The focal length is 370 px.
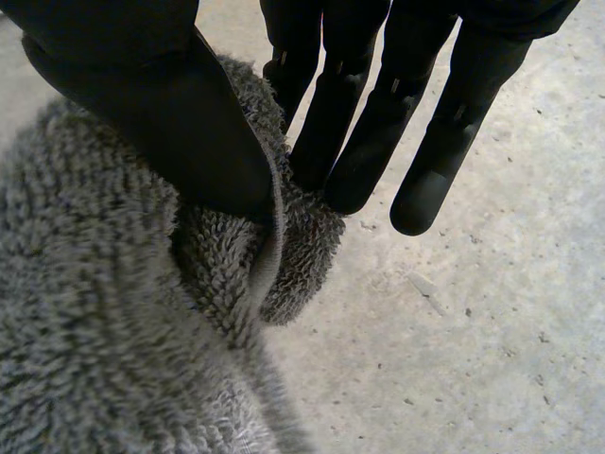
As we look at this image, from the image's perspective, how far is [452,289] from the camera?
0.545 meters

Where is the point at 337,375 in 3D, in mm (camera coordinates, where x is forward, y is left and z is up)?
(503, -52, -206)

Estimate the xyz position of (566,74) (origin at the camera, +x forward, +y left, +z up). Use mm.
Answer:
(686, -497, 278)

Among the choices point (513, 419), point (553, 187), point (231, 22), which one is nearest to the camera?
point (513, 419)

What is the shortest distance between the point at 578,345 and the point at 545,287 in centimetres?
8.7

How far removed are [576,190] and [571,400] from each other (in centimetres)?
32.3

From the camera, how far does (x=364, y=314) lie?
53.1 centimetres

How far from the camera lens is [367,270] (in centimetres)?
55.3

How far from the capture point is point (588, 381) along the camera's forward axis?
504 mm

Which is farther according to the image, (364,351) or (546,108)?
(546,108)

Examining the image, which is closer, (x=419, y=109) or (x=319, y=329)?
(x=319, y=329)

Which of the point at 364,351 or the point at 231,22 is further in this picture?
the point at 231,22

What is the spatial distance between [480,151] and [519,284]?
22.6 centimetres

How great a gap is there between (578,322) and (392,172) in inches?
13.57

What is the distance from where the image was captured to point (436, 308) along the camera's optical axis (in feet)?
1.756

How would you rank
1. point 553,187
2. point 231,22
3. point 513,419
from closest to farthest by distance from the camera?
point 513,419 → point 553,187 → point 231,22

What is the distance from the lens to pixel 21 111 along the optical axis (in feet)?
2.107

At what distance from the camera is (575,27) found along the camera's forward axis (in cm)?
72.5

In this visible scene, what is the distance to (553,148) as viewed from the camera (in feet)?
2.065

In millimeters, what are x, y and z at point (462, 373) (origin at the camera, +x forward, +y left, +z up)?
(506, -224, -204)

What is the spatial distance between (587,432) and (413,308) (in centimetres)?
26.5

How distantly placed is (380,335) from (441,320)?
0.302ft

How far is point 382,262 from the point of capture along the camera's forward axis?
1.830 ft
